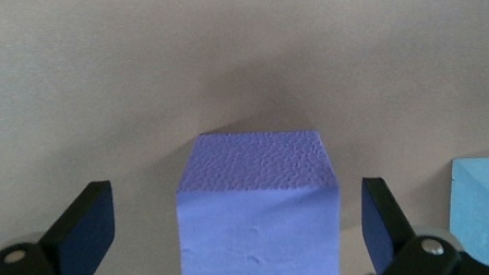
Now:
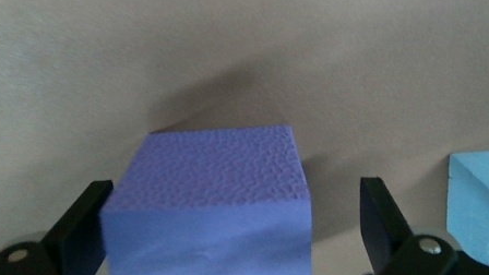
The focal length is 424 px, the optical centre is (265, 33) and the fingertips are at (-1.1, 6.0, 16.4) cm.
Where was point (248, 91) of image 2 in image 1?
[282, 101]
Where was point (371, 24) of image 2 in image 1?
[387, 47]
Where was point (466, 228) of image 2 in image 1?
[466, 222]
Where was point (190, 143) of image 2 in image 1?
[235, 143]
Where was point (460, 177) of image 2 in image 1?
[461, 179]
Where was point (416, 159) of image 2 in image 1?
[424, 163]
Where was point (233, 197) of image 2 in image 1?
[278, 183]
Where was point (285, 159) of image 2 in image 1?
[316, 157]
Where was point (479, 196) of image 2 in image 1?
[477, 195]
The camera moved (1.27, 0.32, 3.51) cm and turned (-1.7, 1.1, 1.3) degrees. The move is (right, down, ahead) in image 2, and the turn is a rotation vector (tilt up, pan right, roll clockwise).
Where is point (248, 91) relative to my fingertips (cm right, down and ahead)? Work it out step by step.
Match in image 1: (282, 101)
Lens distortion: small
Corrected for the turn = (282, 101) rotated by (1.7, -1.1, -1.3) degrees = (275, 88)
Shift in x = 275 − 248 = 27 px
Pixels from centre = 275 − 265 = 10 px
Depth = (focal length × move right − pixels from centre × move ahead) / shift = (424 × 1.27 − 10 × 3.51) / 27 = (538.48 − 35.1) / 27 = 503.38 / 27 = 18.6 cm
Right of the camera = (x − centre x) × depth / focal length = (248 − 265) × 18.6 / 424 = -0.7 cm
Down from the camera = (y − centre y) × depth / focal length = (91 − 33) × 18.6 / 424 = 2.5 cm
Offset = (right, down, depth) − fingertips = (-0.7, 2.5, 18.6) − (-1.1, 6.0, 16.4) = (0.4, -3.5, 2.2) cm
Would the fingertips close on that exact spot? no
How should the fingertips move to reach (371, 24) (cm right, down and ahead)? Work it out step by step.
Match in image 1: (387, 47)
Lens distortion: small
Corrected for the turn = (387, 47) rotated by (1.7, -1.1, -1.3) degrees = (378, 32)
Shift in y = 32 − 24 = 8 px, too small to triangulate
Depth ≈ 17.5 cm
Right of the camera = (x − centre x) × depth / focal length = (371 − 265) × 17.5 / 424 = 4.4 cm
Down from the camera = (y − centre y) × depth / focal length = (24 − 33) × 17.5 / 424 = -0.4 cm
Offset = (right, down, depth) − fingertips = (4.4, -0.4, 17.5) − (-1.1, 6.0, 16.4) = (5.5, -6.4, 1.1) cm
Would the fingertips close on that exact spot? no
